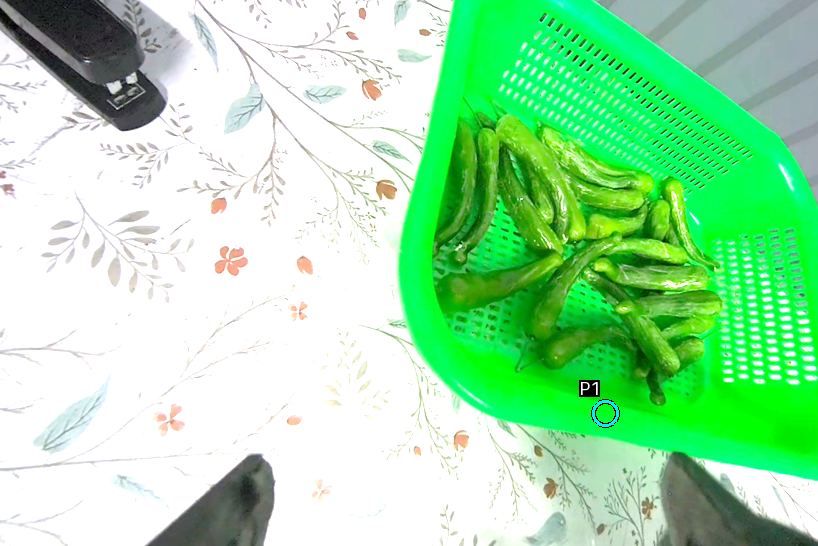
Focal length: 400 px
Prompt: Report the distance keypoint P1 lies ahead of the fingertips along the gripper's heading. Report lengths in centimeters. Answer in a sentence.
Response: The forward distance from the fingertips along the approach axis to keypoint P1 is 8.0 cm.

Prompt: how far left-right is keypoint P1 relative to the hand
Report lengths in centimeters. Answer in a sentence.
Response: I need to move sideways to line up with keypoint P1, and the move is 7.0 cm to the right.

